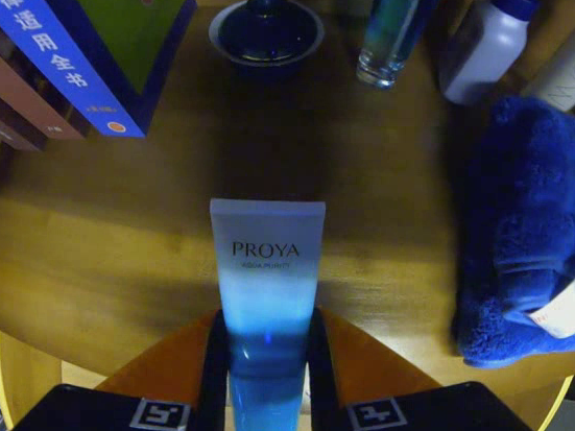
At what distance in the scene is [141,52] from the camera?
8.49 inches

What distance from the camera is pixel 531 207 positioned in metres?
0.161

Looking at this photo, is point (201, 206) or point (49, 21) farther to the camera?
point (201, 206)

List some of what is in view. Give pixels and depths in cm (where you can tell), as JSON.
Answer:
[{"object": "wooden countertop", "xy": [96, 252], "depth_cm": 22.8}, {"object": "blue-capped clear bottle", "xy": [404, 5]}, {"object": "grey bottle", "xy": [488, 43], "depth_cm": 17.6}, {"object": "white-to-blue cosmetic tube", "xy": [265, 292]}, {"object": "folded blue towel", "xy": [556, 231], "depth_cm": 14.9}, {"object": "dark lidded bowl", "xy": [265, 34], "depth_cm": 22.2}]

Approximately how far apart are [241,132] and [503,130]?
19.3 centimetres

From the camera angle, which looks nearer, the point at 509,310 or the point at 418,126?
the point at 509,310

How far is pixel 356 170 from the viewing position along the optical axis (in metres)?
0.249

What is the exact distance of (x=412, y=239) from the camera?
237 mm

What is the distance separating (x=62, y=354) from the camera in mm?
206

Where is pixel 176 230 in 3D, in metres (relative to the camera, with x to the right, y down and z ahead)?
(-0.079, 0.013, 0.235)

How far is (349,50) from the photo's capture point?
0.276 m

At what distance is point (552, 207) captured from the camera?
155 millimetres

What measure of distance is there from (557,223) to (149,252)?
0.266 metres

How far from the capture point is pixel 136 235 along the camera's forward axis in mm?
233

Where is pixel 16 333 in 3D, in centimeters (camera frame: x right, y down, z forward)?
(-22.6, 12.5, 20.5)

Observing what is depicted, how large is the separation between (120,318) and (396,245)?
20.7 cm

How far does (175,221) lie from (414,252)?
0.174 meters

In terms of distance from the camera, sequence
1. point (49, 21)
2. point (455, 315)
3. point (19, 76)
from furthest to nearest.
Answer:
point (455, 315) > point (19, 76) > point (49, 21)
